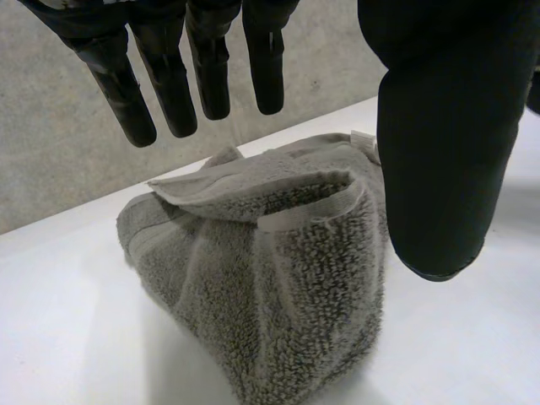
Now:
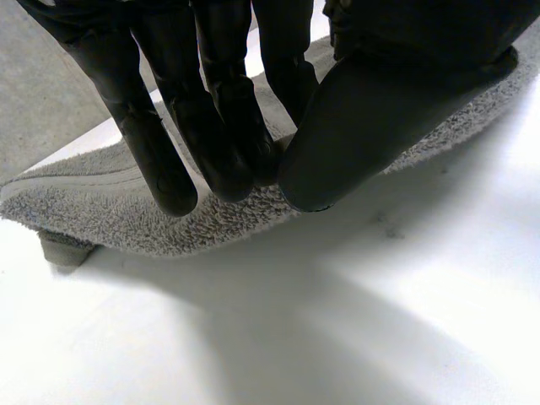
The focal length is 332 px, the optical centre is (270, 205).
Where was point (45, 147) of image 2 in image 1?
[180, 159]
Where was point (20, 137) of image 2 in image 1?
[164, 146]
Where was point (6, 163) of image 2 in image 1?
[146, 165]
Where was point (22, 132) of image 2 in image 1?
[166, 142]
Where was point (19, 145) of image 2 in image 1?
[161, 153]
